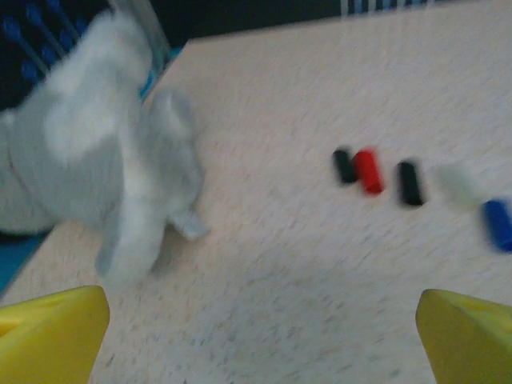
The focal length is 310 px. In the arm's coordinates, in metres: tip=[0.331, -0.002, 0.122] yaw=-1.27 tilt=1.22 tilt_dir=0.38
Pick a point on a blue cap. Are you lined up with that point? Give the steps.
Blue cap: at (497, 218)
Where the gripper would land if lowered vertically: (301, 383)
Gap right in the image ≈ 0.132 m
Gap up in the image ≈ 0.084 m
Image right, in the arm's axes = (cos(yaw), sin(yaw)) = (cos(-1.27), sin(-1.27)) = (0.296, -0.955)
Image up, in the arm's axes = (-sin(yaw), cos(yaw)) = (0.955, 0.296)
Move = gap right · image right + gap up · image up = 0.132 · (0.296, -0.955) + 0.084 · (0.955, 0.296) = (0.119, -0.101) m
New position = tip + move = (0.331, -0.002) + (0.119, -0.101) = (0.450, -0.103) m
Distance to move = √(0.119² + (-0.101)²) = 0.156 m
Lined up (within 0.02 m)? 0.156 ≥ 0.02, so no
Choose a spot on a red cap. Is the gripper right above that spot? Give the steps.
Red cap: at (365, 159)
Where the gripper would land if lowered vertically: (301, 383)
Gap right in the image ≈ 0.064 m
Gap up in the image ≈ 0.148 m
Image right, in the arm's axes = (cos(yaw), sin(yaw)) = (cos(-1.27), sin(-1.27)) = (0.296, -0.955)
Image up, in the arm's axes = (-sin(yaw), cos(yaw)) = (0.955, 0.296)
Move = gap right · image right + gap up · image up = 0.064 · (0.296, -0.955) + 0.148 · (0.955, 0.296) = (0.160, -0.017) m
New position = tip + move = (0.331, -0.002) + (0.160, -0.017) = (0.491, -0.019) m
Distance to move = √(0.160² + (-0.017)²) = 0.161 m
Lined up (within 0.02 m)? 0.161 ≥ 0.02, so no
